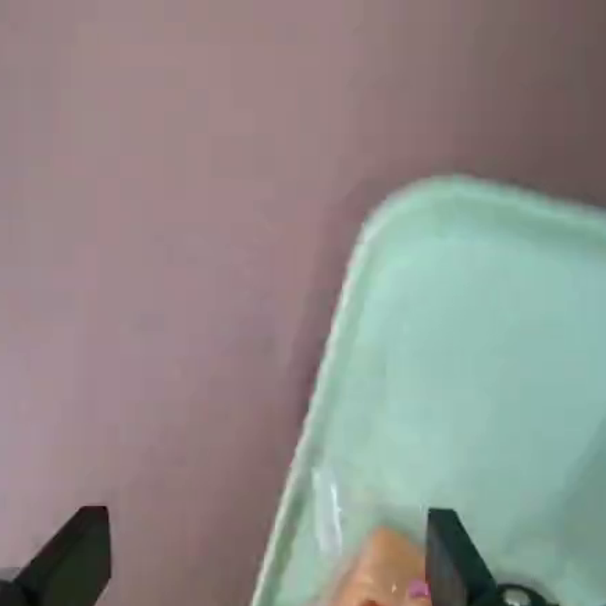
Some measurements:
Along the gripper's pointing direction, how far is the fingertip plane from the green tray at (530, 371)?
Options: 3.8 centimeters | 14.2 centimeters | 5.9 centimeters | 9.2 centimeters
5.9 centimeters
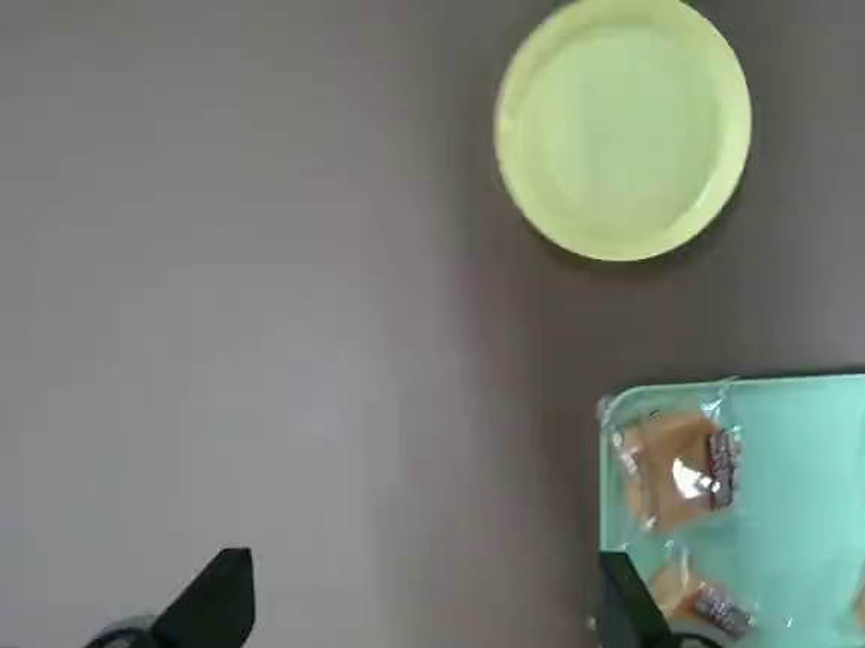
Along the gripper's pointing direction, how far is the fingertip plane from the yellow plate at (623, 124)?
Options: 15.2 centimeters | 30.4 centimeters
30.4 centimeters
